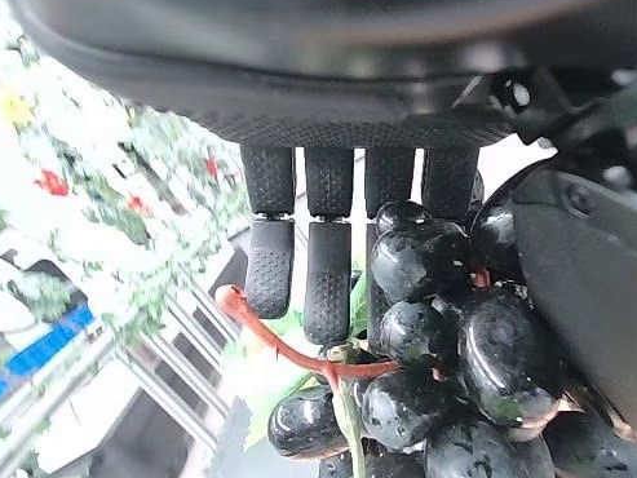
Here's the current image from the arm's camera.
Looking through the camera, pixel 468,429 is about 8.3 centimetres away.
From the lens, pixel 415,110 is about 6.8 centimetres away.
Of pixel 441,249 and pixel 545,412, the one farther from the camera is pixel 441,249.
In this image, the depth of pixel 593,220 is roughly 5.9 centimetres.
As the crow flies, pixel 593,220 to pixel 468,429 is 5.2 centimetres.
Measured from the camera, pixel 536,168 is 6.9 centimetres away.
